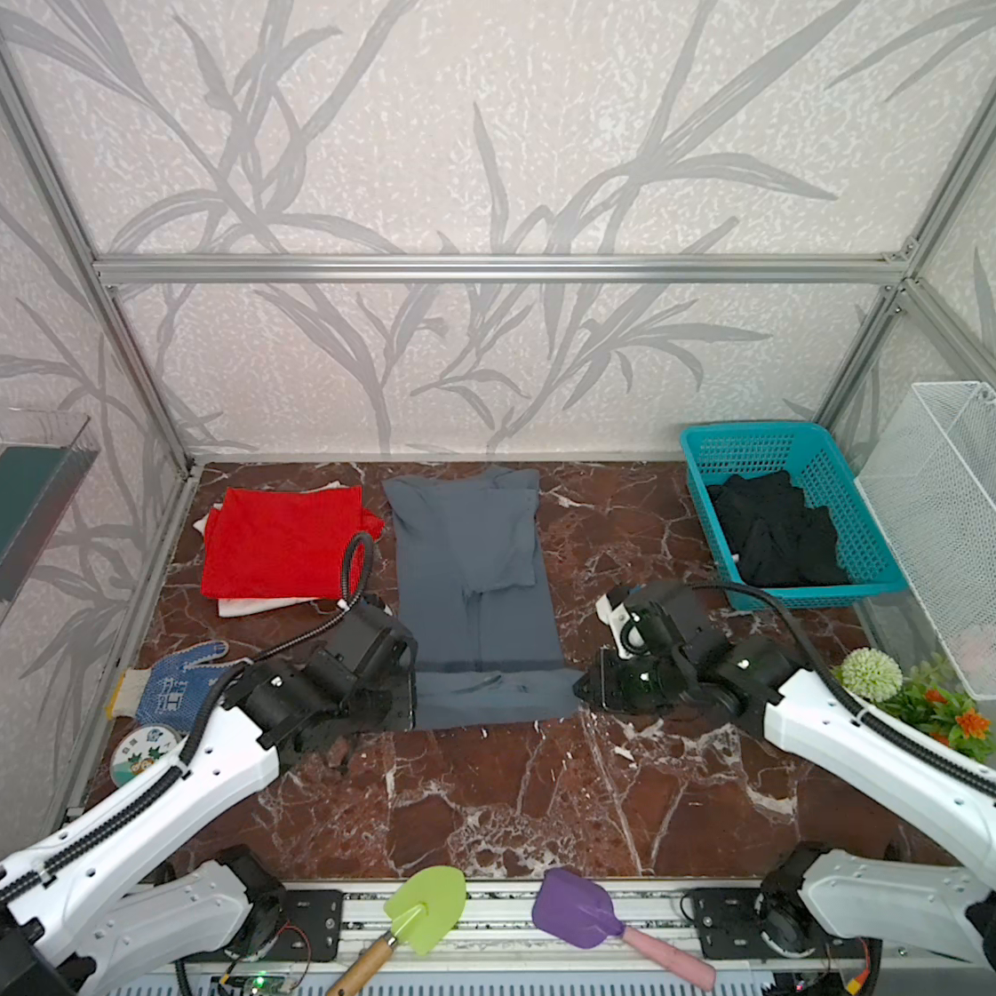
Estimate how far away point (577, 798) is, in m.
0.845
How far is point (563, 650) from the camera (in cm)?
98.3
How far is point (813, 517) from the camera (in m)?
1.113
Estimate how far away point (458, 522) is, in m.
1.111
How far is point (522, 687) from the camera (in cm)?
79.2
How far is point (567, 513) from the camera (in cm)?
116.4
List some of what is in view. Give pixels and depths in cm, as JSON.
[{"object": "green garden trowel wooden handle", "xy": [427, 904], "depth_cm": 76.2}, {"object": "black t-shirt in basket", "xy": [769, 528], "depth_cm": 106.7}, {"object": "purple scoop pink handle", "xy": [577, 909], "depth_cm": 74.6}, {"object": "teal plastic basket", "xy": [824, 473], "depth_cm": 111.5}]
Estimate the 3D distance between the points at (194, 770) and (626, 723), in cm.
61.5
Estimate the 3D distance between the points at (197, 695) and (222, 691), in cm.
45.9
